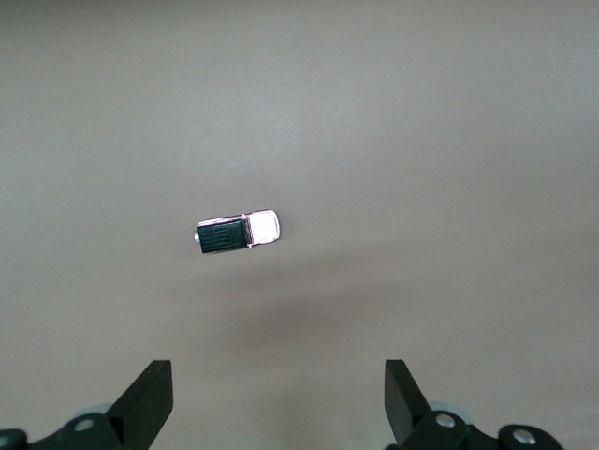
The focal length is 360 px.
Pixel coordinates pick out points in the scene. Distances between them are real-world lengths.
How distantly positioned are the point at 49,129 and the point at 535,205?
805 millimetres

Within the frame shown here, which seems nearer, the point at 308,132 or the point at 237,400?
the point at 308,132

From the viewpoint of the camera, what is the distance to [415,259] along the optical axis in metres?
0.613

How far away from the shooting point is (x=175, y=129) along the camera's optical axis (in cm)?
57.5

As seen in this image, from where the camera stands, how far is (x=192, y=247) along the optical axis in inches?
23.67

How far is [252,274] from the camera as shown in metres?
0.610

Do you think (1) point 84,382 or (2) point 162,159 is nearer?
(2) point 162,159

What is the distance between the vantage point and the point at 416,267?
0.615 m

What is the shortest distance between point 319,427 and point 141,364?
33.4cm

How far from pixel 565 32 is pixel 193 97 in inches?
23.61

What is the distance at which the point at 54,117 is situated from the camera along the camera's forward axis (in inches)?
22.34

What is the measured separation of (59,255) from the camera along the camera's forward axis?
0.596 m

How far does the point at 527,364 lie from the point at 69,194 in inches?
32.97

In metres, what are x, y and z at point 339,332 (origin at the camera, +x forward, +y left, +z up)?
(0.626, -0.064, -0.178)

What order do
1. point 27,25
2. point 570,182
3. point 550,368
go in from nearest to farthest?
1. point 27,25
2. point 570,182
3. point 550,368

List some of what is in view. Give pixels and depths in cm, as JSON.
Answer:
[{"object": "jeep", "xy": [239, 233], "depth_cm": 55.4}]

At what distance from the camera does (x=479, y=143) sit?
59.1 cm

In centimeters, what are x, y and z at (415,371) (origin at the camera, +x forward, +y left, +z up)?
(63.9, -19.9, -25.2)
